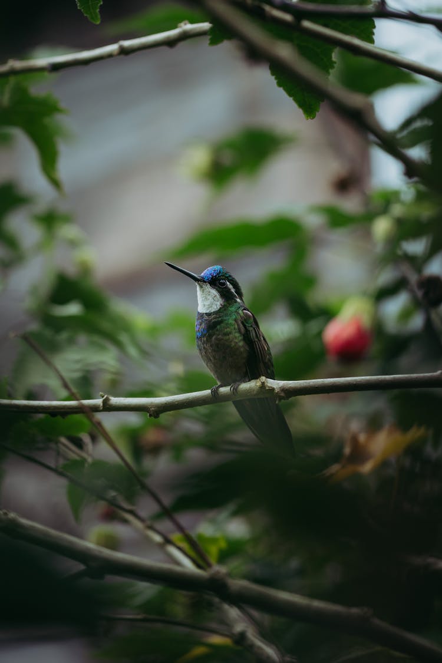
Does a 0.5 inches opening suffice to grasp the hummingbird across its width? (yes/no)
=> no
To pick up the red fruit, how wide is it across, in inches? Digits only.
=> 1.0
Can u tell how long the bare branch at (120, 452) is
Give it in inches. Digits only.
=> 4.6
